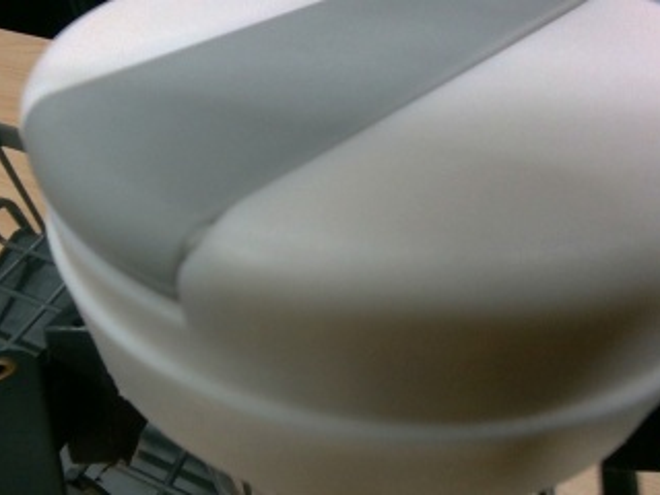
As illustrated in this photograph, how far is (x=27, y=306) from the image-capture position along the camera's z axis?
0.614ft

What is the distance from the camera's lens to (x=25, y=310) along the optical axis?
186mm

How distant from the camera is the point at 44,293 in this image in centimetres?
18.9

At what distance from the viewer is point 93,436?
0.239ft

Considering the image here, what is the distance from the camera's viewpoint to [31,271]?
19.2 cm
